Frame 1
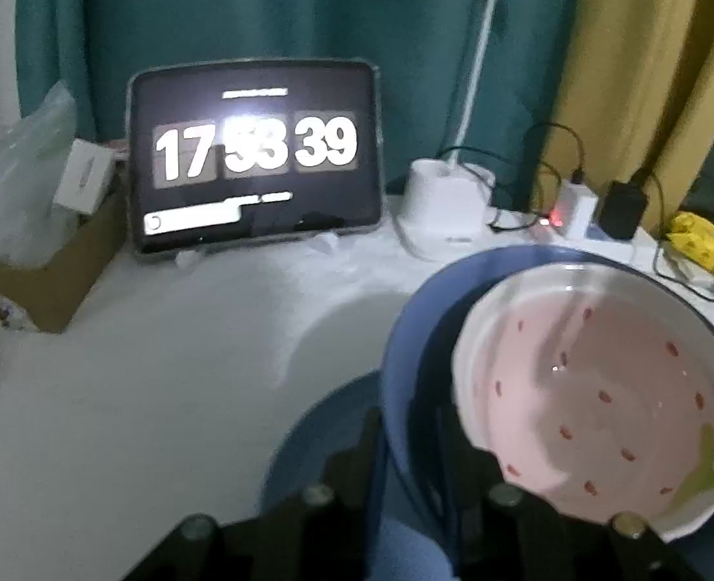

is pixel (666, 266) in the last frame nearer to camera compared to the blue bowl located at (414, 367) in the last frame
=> no
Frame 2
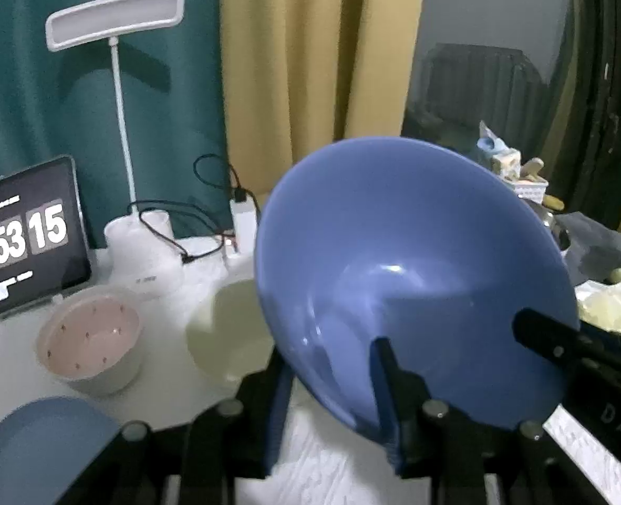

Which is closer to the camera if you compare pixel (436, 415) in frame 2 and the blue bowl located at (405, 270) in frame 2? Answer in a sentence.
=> In the comparison between pixel (436, 415) in frame 2 and the blue bowl located at (405, 270) in frame 2, the closer to the camera is pixel (436, 415) in frame 2.
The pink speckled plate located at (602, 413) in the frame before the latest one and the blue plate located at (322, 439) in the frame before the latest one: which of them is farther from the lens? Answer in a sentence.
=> Ranking the pink speckled plate located at (602, 413) in the frame before the latest one and the blue plate located at (322, 439) in the frame before the latest one by depth, the farther comes out as the blue plate.
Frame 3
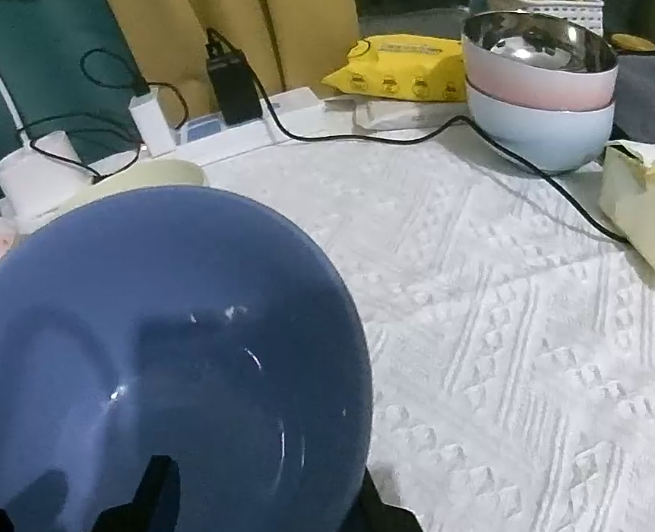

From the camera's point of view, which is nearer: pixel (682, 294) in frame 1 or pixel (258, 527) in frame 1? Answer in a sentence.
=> Comparing pixel (682, 294) in frame 1 and pixel (258, 527) in frame 1, the smaller distance from the camera belongs to pixel (258, 527) in frame 1.
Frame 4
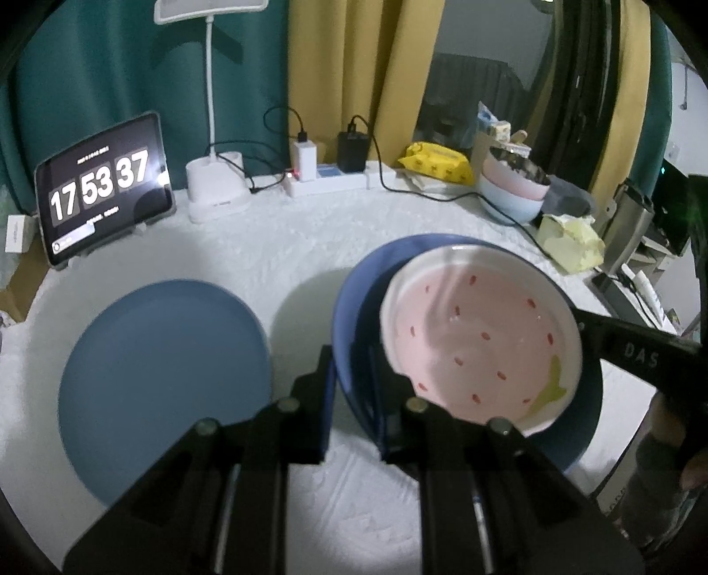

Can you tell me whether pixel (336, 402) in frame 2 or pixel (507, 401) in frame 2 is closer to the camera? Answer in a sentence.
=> Measured from the camera, the closer of pixel (336, 402) in frame 2 and pixel (507, 401) in frame 2 is pixel (336, 402) in frame 2.
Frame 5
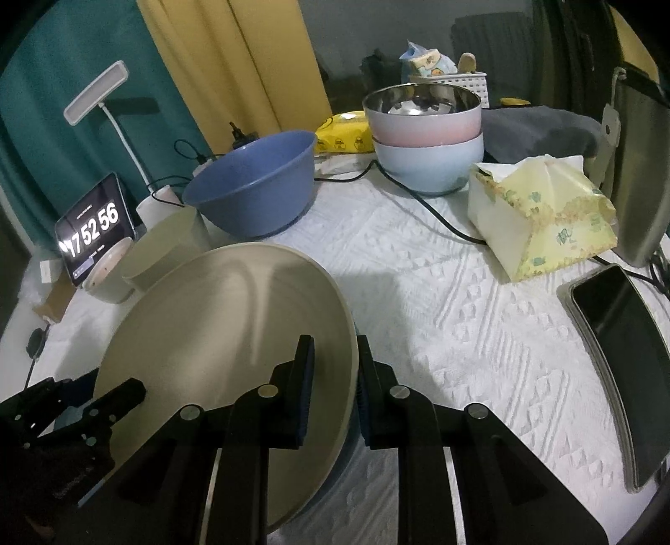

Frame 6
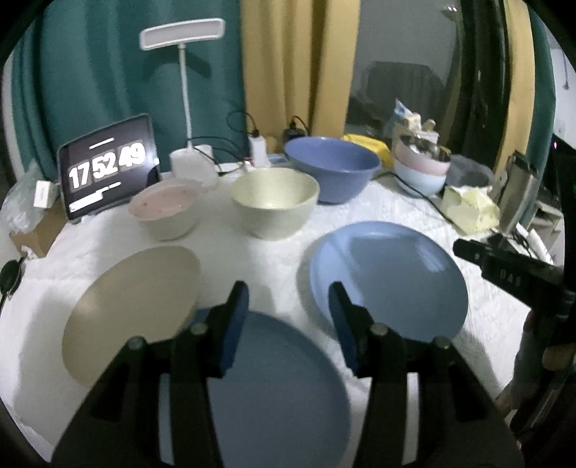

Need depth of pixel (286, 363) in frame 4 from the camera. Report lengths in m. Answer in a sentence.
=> The camera is separated from pixel (286, 363) in frame 4 by 0.205 meters.
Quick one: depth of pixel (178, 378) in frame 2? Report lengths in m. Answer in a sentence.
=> The distance between the camera and pixel (178, 378) in frame 2 comes out to 0.263 meters.
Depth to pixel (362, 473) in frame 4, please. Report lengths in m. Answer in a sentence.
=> The depth of pixel (362, 473) in frame 4 is 0.149 meters.
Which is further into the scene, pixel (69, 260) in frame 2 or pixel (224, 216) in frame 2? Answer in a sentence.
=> Of the two, pixel (69, 260) in frame 2 and pixel (224, 216) in frame 2, the farther is pixel (224, 216) in frame 2.
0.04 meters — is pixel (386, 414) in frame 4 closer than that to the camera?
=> no
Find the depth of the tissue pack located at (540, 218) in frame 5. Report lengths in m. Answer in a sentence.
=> The tissue pack located at (540, 218) in frame 5 appears at a camera distance of 0.115 meters.
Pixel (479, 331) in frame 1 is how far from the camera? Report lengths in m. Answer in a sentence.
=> Pixel (479, 331) in frame 1 appears at a camera distance of 0.138 meters.
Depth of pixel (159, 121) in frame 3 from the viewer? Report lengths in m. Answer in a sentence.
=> The estimated depth of pixel (159, 121) in frame 3 from the camera is 0.401 meters.
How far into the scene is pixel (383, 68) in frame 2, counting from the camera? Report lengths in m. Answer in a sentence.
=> Pixel (383, 68) in frame 2 sits 0.347 meters from the camera.
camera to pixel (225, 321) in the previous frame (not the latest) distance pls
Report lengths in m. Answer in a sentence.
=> Pixel (225, 321) in the previous frame (not the latest) lies at roughly 0.184 meters from the camera.
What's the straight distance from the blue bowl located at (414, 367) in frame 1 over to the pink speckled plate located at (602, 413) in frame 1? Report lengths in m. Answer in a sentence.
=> The distance from the blue bowl located at (414, 367) in frame 1 to the pink speckled plate located at (602, 413) in frame 1 is 0.100 meters.
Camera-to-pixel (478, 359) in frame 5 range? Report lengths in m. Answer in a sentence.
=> The camera is separated from pixel (478, 359) in frame 5 by 0.128 meters.
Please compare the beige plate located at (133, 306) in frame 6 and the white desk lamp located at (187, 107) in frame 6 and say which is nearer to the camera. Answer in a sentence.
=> Between the white desk lamp located at (187, 107) in frame 6 and the beige plate located at (133, 306) in frame 6, the nearer to the camera turns out to be the beige plate.
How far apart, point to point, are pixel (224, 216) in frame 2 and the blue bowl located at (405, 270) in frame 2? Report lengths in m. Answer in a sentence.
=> distance from pixel (224, 216) in frame 2 to the blue bowl located at (405, 270) in frame 2 is roughly 0.338 meters
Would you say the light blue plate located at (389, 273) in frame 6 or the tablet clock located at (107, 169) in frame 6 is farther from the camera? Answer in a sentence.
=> Comparing the tablet clock located at (107, 169) in frame 6 and the light blue plate located at (389, 273) in frame 6, the more distant object is the tablet clock.
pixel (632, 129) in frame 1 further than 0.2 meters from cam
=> yes
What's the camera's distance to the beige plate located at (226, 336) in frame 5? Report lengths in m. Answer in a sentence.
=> Seen from the camera, the beige plate located at (226, 336) in frame 5 lies at a depth of 0.179 meters.
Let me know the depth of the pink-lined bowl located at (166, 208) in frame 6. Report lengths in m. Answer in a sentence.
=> The estimated depth of the pink-lined bowl located at (166, 208) in frame 6 from the camera is 0.338 meters.
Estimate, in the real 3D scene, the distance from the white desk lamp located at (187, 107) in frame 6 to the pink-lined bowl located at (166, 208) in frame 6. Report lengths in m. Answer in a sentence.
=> The white desk lamp located at (187, 107) in frame 6 and the pink-lined bowl located at (166, 208) in frame 6 are 0.210 meters apart.
